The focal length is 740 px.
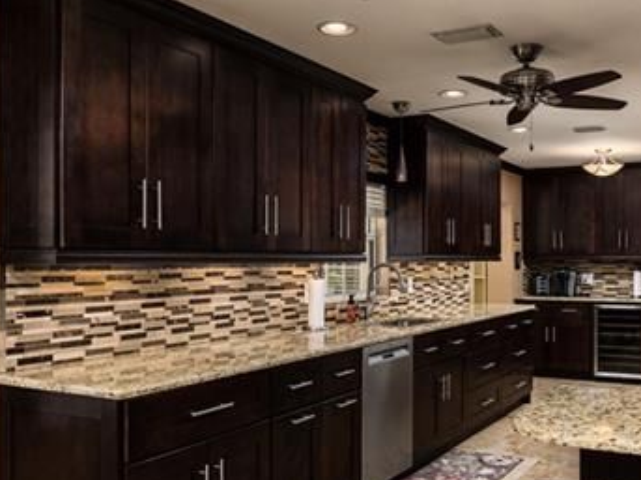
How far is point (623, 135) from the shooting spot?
6.42 metres

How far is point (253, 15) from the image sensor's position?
3.47m

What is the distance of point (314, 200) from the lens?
4264 millimetres

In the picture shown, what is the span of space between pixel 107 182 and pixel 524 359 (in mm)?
4590

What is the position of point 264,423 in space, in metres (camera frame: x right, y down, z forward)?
(-0.23, 0.81, 3.29)

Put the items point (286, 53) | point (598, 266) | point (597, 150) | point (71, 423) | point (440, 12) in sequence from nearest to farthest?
point (71, 423)
point (440, 12)
point (286, 53)
point (597, 150)
point (598, 266)

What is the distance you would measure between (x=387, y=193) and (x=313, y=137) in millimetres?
1656

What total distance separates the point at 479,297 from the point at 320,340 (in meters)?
4.03

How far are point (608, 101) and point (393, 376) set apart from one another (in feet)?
6.47

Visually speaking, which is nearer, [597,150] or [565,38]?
[565,38]

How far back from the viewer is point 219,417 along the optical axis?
3.04 m

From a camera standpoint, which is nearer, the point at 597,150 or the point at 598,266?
the point at 597,150

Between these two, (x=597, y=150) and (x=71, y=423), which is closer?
(x=71, y=423)

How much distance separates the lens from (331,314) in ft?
17.0

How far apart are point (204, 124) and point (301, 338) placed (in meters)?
1.33

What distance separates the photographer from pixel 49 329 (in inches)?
126

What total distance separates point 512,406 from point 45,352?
4.32 meters

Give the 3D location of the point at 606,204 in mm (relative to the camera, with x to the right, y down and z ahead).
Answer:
(3294, -409, 8247)

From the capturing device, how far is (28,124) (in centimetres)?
294

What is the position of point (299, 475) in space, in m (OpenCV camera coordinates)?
(-0.09, 1.11, 3.52)

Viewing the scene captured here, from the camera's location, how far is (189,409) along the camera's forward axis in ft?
9.48

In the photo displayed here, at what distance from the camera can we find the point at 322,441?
368cm

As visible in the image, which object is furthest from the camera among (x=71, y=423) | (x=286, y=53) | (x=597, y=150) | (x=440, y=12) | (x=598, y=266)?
(x=598, y=266)
